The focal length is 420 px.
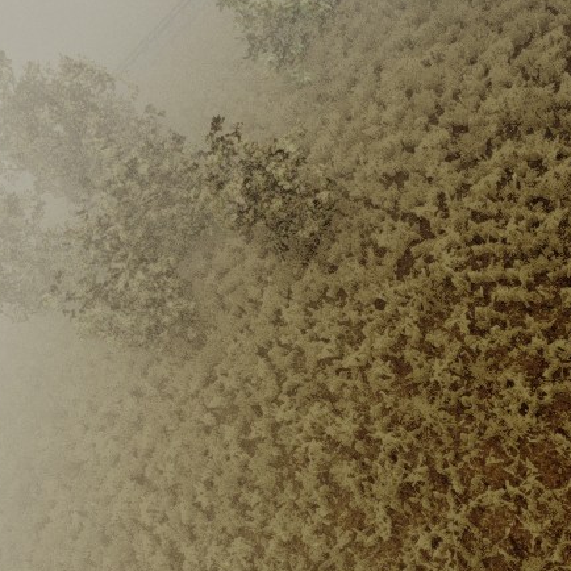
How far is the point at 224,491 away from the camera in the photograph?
9150mm

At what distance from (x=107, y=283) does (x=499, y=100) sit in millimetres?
10116

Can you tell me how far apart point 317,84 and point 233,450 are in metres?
11.9

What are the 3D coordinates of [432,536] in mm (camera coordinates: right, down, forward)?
(2241, 3920, 7130)

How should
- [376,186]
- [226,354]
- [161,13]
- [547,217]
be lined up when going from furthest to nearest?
[161,13], [226,354], [376,186], [547,217]

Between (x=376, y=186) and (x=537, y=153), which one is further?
(x=376, y=186)

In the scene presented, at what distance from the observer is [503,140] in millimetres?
9947

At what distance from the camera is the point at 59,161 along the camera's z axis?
15667 mm

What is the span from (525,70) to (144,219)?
33.6ft

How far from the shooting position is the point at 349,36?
15.0 metres

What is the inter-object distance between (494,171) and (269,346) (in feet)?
20.6

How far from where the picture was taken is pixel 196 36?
24.2 m

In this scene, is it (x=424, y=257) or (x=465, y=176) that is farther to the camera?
(x=465, y=176)

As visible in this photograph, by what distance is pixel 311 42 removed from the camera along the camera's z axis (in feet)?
52.1

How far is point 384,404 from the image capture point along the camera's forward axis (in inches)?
340

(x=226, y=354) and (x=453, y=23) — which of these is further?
(x=453, y=23)

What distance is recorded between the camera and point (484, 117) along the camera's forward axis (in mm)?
10336

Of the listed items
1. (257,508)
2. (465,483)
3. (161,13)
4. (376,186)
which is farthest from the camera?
(161,13)

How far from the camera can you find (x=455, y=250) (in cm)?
910

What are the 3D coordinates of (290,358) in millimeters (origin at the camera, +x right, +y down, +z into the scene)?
(48, 1721, 10214)

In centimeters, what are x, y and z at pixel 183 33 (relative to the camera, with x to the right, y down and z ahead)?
(-659, -1617, 2574)

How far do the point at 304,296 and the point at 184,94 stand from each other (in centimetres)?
1595

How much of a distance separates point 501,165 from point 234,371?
7.64 m
